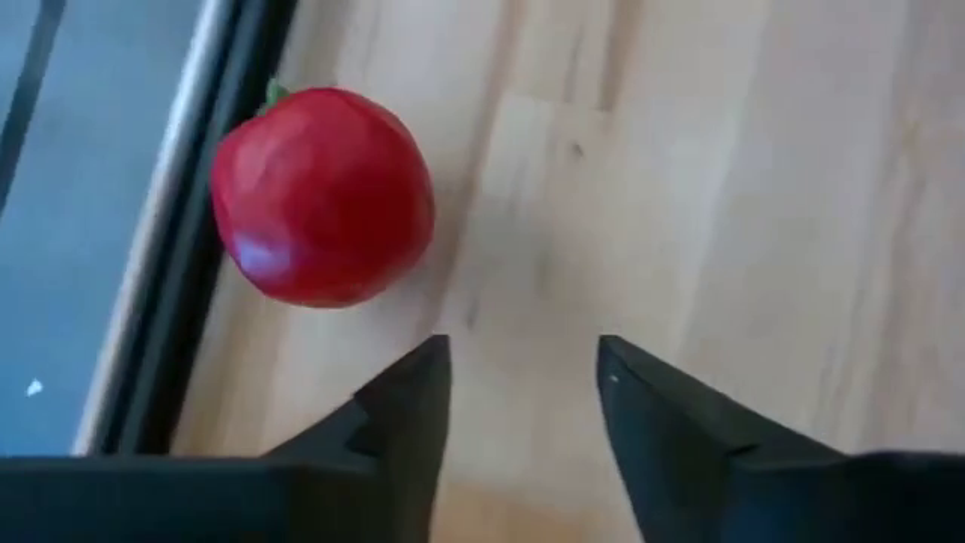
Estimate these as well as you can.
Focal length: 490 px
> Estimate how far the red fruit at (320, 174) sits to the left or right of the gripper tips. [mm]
That's 56 mm to the left.
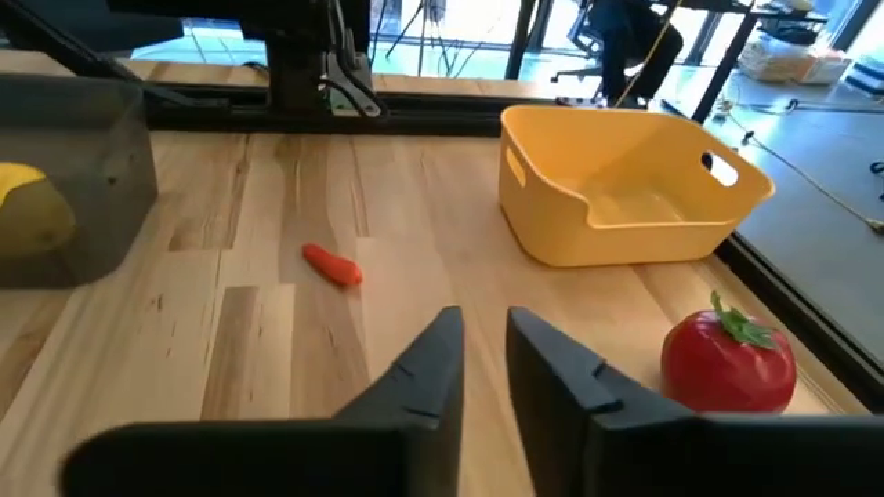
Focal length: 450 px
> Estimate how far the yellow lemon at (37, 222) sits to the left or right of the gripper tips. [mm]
That's 236 mm to the left.
